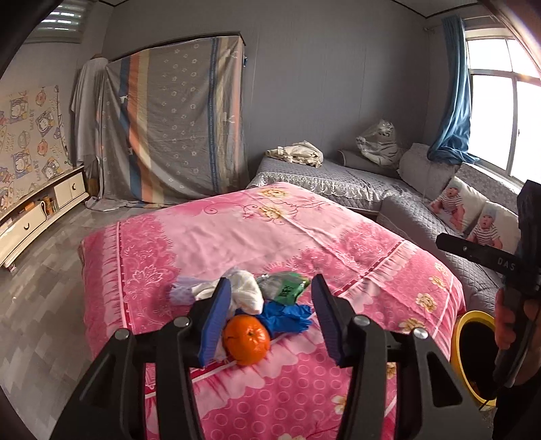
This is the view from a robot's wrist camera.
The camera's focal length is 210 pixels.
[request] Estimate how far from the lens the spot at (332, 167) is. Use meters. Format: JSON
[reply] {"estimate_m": 1.843}
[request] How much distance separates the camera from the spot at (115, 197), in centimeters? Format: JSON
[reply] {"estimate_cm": 185.8}
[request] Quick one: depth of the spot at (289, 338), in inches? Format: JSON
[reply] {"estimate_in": 10.1}
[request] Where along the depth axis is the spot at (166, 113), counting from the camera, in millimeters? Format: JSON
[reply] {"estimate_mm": 1497}
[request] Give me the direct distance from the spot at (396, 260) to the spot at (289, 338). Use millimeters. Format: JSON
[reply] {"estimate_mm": 322}
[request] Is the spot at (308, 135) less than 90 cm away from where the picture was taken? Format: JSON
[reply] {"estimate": false}
